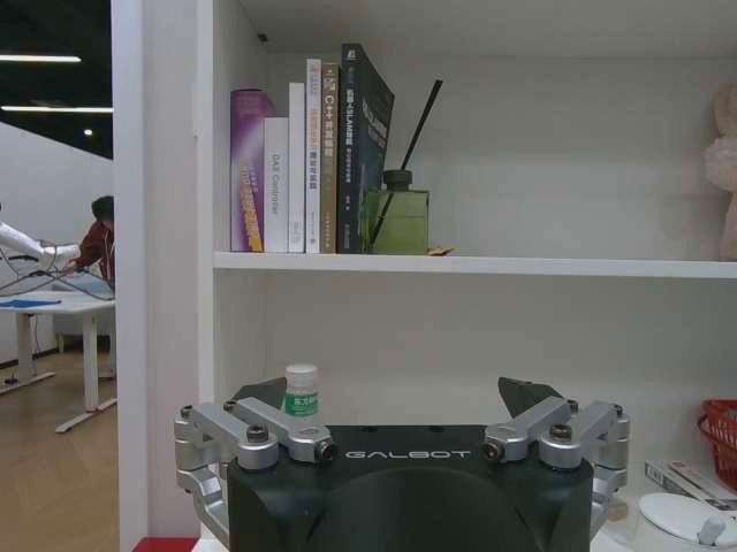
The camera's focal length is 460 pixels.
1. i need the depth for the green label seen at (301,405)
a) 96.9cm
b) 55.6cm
b
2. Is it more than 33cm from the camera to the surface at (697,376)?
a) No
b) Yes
b
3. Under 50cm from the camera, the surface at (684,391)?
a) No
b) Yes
a
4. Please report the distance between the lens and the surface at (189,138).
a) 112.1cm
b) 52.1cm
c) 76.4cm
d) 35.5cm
c
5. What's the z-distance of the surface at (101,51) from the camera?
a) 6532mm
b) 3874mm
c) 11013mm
b
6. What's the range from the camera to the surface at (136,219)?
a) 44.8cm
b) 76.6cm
b
